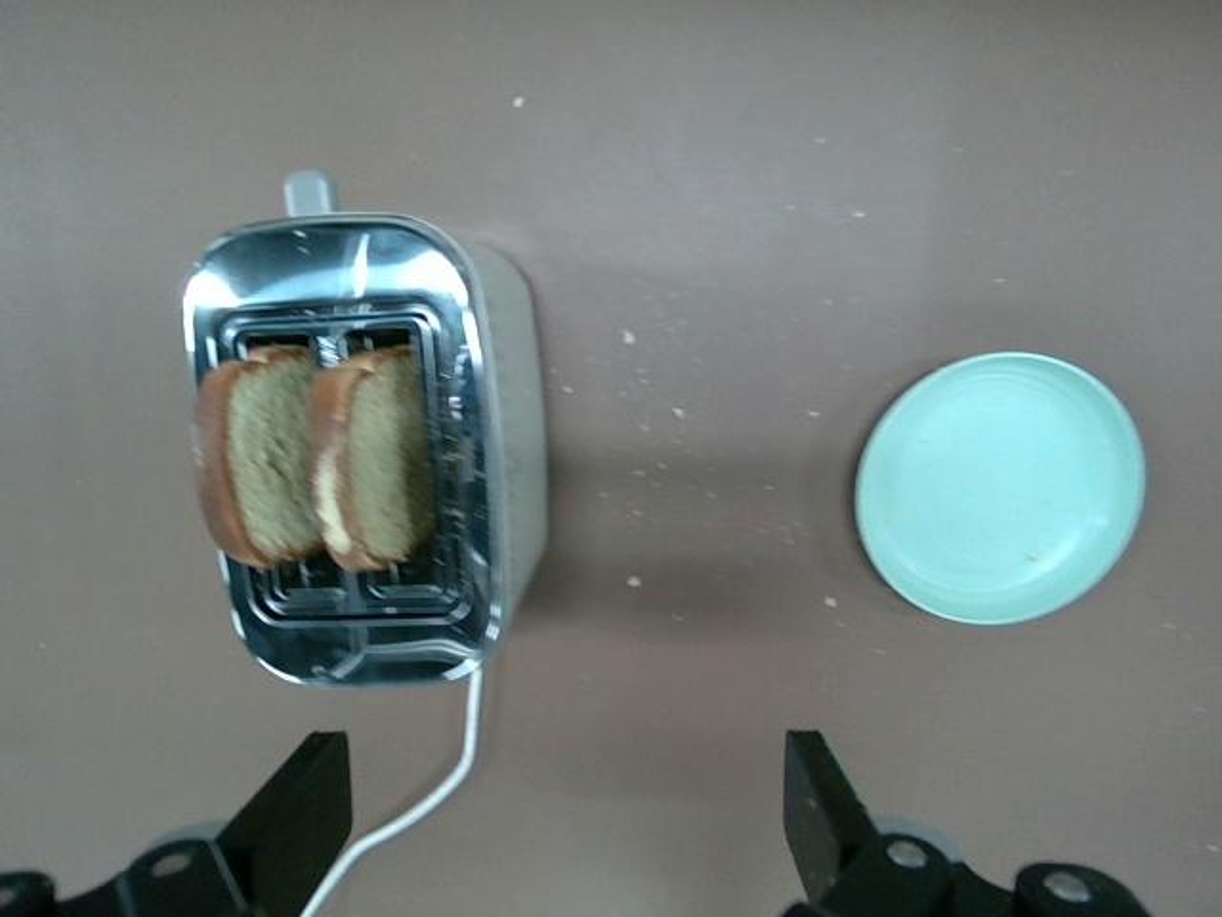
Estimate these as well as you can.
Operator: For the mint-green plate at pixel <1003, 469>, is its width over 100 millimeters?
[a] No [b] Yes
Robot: [b] Yes
